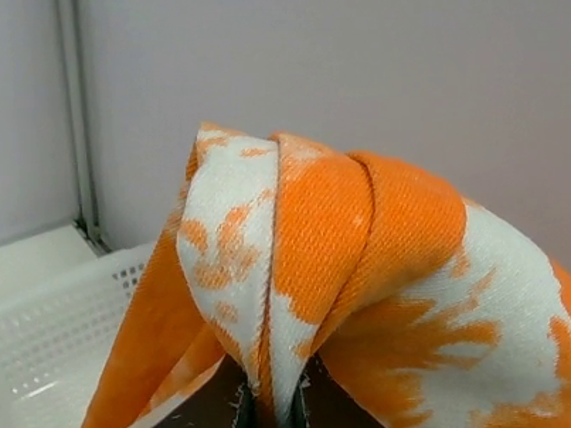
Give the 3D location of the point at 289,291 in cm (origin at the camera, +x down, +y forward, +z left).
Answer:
(1.4, 10.1, -0.1)

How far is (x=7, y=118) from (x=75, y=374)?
324 millimetres

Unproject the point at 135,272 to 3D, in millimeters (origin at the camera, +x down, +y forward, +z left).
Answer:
(64, 594, 161)

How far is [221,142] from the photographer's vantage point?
124mm

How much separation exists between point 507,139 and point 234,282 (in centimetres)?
23.9

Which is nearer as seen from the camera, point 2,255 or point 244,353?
point 244,353

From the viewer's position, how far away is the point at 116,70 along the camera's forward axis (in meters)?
0.63

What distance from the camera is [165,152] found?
2.003 feet

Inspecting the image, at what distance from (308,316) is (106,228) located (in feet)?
2.44

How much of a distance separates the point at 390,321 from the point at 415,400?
0.03m

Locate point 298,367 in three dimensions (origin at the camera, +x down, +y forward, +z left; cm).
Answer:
(2.8, 10.0, -0.2)

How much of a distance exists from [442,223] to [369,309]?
0.080ft

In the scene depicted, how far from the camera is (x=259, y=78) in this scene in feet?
1.49

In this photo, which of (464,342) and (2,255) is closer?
(464,342)

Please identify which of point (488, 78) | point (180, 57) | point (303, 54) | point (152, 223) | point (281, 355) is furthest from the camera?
point (152, 223)

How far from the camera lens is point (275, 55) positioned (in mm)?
430

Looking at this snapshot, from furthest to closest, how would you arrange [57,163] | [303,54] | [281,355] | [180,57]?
[57,163] → [180,57] → [303,54] → [281,355]

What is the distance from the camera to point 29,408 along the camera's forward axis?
20.96 inches

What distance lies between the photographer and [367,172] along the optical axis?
0.12 meters

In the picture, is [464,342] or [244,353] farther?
[464,342]

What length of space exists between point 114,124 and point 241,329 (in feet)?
2.06

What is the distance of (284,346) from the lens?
9.9 centimetres

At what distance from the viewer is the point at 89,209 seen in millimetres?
801
